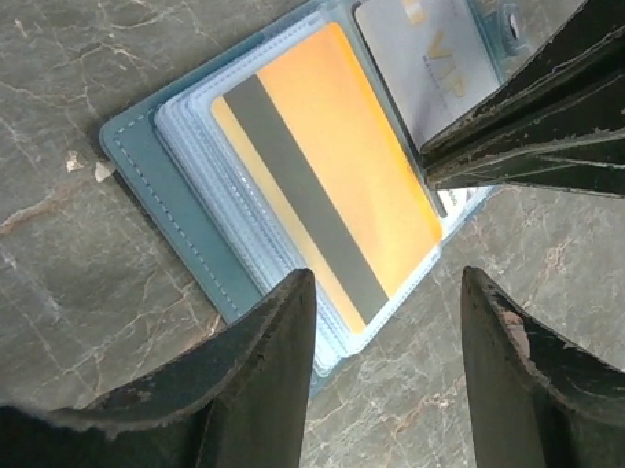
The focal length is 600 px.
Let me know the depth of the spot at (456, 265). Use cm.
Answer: 24.1
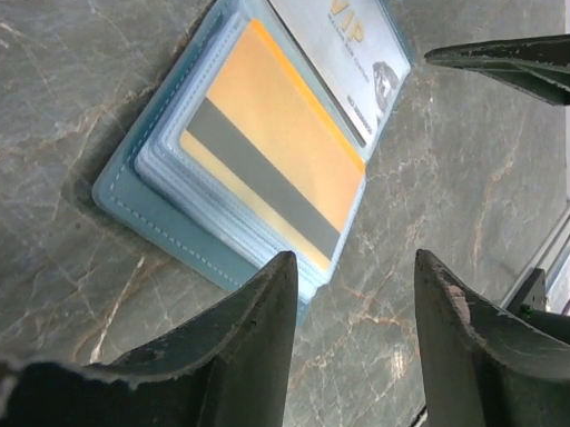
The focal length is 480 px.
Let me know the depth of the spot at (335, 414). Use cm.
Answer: 23.4
